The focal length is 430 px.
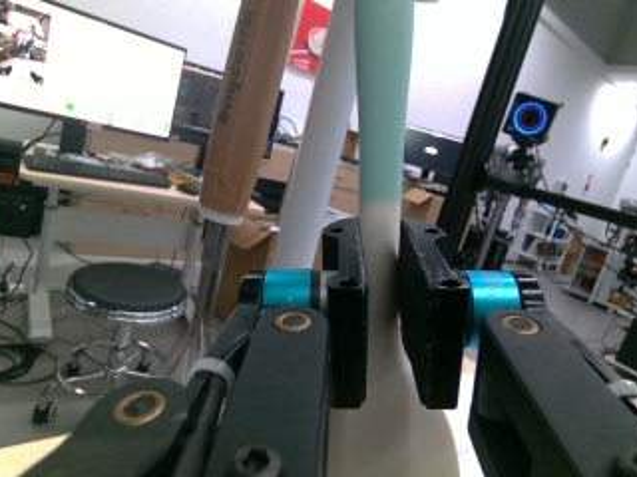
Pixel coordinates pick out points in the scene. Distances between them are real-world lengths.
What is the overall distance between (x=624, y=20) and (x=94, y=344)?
22.216 feet

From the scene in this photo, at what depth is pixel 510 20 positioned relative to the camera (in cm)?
135.4

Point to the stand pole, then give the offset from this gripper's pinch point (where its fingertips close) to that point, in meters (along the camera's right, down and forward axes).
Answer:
(325,150), offset (-0.012, -0.045, 0.070)

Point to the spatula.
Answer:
(381, 120)

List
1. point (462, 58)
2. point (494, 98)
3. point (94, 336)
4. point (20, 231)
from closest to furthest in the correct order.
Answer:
1. point (494, 98)
2. point (94, 336)
3. point (20, 231)
4. point (462, 58)

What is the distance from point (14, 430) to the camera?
1216 mm

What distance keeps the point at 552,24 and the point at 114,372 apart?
213.83 inches

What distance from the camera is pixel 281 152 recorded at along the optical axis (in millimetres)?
2846

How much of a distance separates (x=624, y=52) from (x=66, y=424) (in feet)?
22.092

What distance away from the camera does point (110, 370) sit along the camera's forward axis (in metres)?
1.341

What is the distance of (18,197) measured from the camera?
2.426m

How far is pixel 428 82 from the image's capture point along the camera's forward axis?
3673mm

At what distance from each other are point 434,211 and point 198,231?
183.5 cm

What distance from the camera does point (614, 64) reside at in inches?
209.62

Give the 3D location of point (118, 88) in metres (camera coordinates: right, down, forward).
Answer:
(-0.714, -0.538, 1.574)

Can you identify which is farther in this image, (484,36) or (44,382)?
(484,36)

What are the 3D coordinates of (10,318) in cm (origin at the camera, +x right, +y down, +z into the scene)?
(-115.7, 30.4, 167.5)

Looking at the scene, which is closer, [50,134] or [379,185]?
[379,185]

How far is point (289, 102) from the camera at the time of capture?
3.367 meters

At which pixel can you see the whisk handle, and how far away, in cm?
[249,98], 14.7 cm
